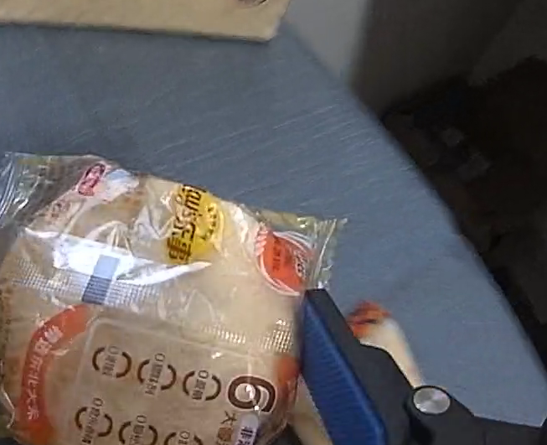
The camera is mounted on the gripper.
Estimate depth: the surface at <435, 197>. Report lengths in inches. Estimated at 9.1 inches.
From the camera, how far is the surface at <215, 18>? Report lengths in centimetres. Approximately 21.7 centimetres.
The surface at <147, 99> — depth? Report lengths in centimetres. Approximately 19.8 centimetres.
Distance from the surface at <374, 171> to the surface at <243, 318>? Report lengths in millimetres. 128 millimetres
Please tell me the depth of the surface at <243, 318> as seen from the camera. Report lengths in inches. I'd estimate 4.6 inches.
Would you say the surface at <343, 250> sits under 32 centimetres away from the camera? yes
